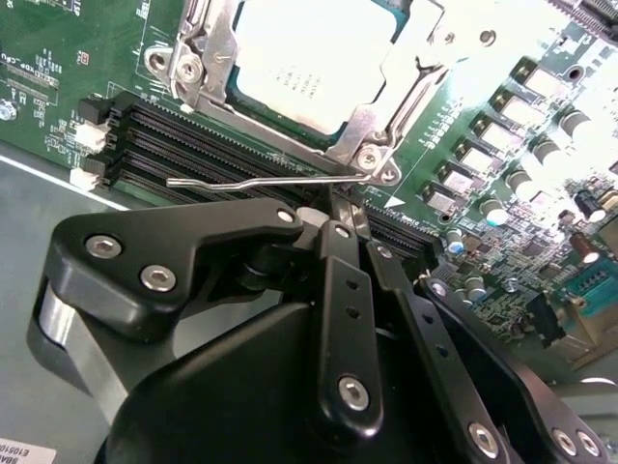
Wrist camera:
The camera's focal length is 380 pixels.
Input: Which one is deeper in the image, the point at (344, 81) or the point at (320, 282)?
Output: the point at (344, 81)
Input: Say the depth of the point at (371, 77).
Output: approx. 12.2 cm
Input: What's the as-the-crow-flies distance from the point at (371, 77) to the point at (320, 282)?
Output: approx. 7.1 cm
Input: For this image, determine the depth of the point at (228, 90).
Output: approx. 13.2 cm
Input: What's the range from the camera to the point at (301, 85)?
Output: approx. 12.5 cm
